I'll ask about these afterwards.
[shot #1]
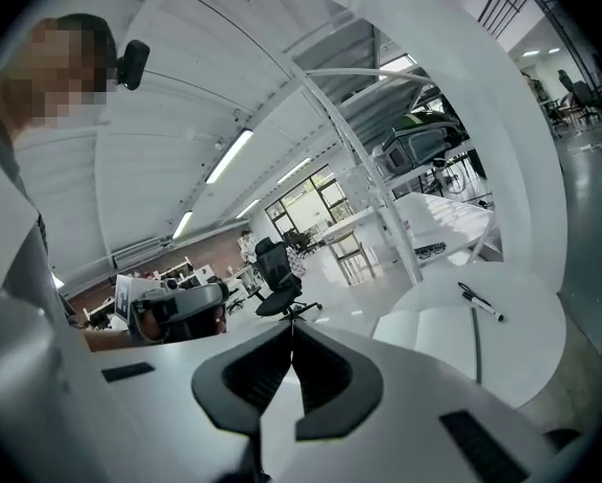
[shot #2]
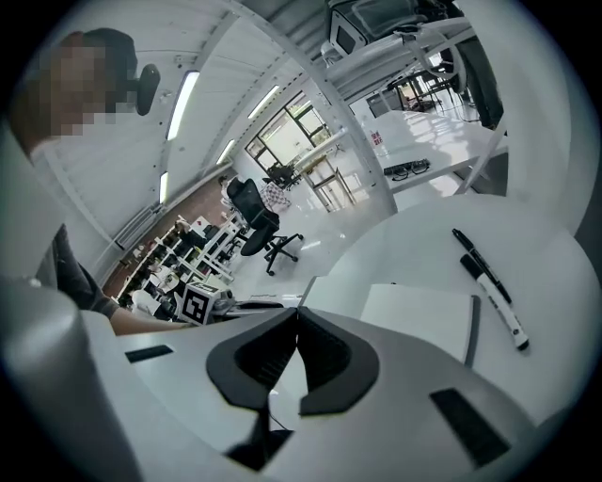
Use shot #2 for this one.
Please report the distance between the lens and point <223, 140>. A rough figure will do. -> 3.4 meters
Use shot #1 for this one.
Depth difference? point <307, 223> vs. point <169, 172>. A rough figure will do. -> 2.4 meters
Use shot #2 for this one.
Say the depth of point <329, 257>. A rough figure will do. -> 1.3 meters
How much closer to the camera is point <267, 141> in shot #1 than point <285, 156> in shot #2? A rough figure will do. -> 1.2 meters
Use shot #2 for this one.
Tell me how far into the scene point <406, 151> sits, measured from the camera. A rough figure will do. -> 0.5 meters
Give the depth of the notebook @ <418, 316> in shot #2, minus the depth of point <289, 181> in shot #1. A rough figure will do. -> -4.3 meters
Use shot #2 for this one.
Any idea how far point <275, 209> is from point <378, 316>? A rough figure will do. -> 3.3 meters
